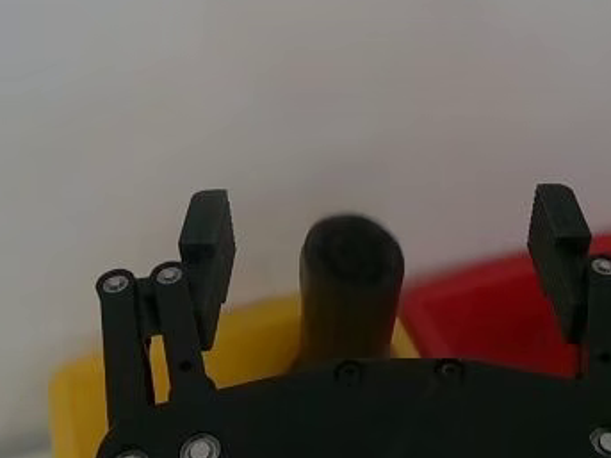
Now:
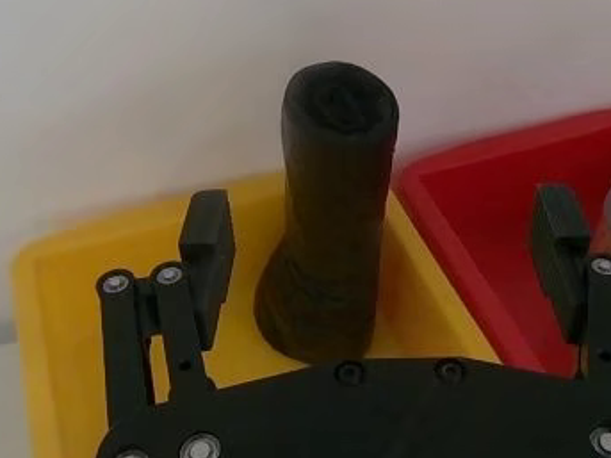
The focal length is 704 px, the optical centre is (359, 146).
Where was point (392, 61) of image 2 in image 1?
[398, 199]
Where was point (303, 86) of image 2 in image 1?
[319, 237]
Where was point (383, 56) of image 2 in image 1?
[390, 194]
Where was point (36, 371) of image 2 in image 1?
out of view
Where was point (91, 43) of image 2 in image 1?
[132, 188]
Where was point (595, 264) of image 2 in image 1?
on the gripper
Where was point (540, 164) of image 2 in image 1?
[534, 289]
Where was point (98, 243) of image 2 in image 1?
hidden
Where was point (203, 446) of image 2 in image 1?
on the gripper
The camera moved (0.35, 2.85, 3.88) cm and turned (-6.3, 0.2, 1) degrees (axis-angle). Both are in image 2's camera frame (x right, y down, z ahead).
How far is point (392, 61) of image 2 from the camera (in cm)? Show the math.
Same point in image 1: (398, 199)
Lens distortion: small
Corrected for the turn = (398, 199) rotated by (6.3, -0.2, -1) degrees = (396, 121)
Parallax in y = 121 - 61 = 60 px
Pixels from centre = 121 - 146 = -25 px
Depth = (focal length * move down - pixels from centre * move ahead) / parallax = (704 * 2.85 - (-25) * 3.88) / 60 = (2006.4 - (-97)) / 60 = 2103.4 / 60 = 35.1 cm
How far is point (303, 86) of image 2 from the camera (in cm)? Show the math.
Same point in image 1: (319, 237)
Lens distortion: small
Corrected for the turn = (319, 237) rotated by (6.3, -0.2, -1) degrees = (318, 160)
Parallax in y = 160 - 86 = 74 px
Pixels from centre = 160 - 146 = 14 px
Depth = (focal length * move down - pixels from centre * move ahead) / parallax = (704 * 2.85 - 14 * 3.88) / 74 = (2006.4 - 54.32) / 74 = 1952.08 / 74 = 26.4 cm
